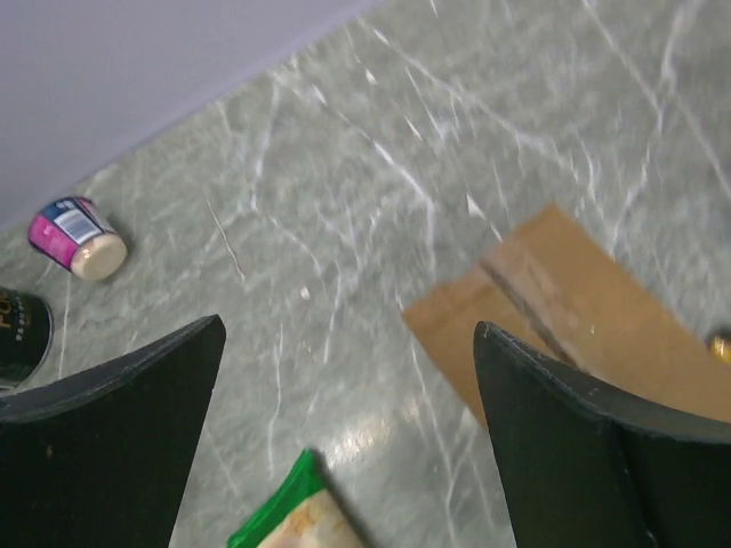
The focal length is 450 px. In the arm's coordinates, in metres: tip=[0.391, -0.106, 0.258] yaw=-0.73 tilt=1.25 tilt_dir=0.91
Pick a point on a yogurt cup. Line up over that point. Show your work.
Yogurt cup: at (66, 231)
Going straight down, the gripper lands at: (414, 401)
Gap right in the image ≈ -0.320 m
Gap up in the image ≈ 0.151 m
Image right, in the arm's axes = (cos(yaw), sin(yaw)) = (cos(-0.73), sin(-0.73)) = (0.745, -0.667)
Image up, in the arm's axes = (-sin(yaw), cos(yaw)) = (0.667, 0.745)
Move = gap right × image right + gap up × image up = -0.320 × (0.745, -0.667) + 0.151 × (0.667, 0.745) = (-0.138, 0.326) m
New position = tip + move = (0.391, -0.106) + (-0.138, 0.326) = (0.253, 0.220) m
Length of the move = √((-0.138)² + 0.326²) = 0.354 m
Lined up before moving (within 0.02 m)? 0.354 ≥ 0.02, so no
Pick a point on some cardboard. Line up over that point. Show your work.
Cardboard: at (546, 284)
Going straight down, the gripper lands at: (414, 401)
Gap right in the image ≈ 0.086 m
Gap up in the image ≈ 0.048 m
Image right, in the arm's axes = (cos(yaw), sin(yaw)) = (cos(-0.73), sin(-0.73)) = (0.745, -0.667)
Image up, in the arm's axes = (-sin(yaw), cos(yaw)) = (0.667, 0.745)
Move = gap right × image right + gap up × image up = 0.086 × (0.745, -0.667) + 0.048 × (0.667, 0.745) = (0.096, -0.022) m
New position = tip + move = (0.391, -0.106) + (0.096, -0.022) = (0.487, -0.128) m
Length of the move = √(0.096² + (-0.022)²) = 0.098 m
Lined up before moving (within 0.02 m)? 0.098 ≥ 0.02, so no
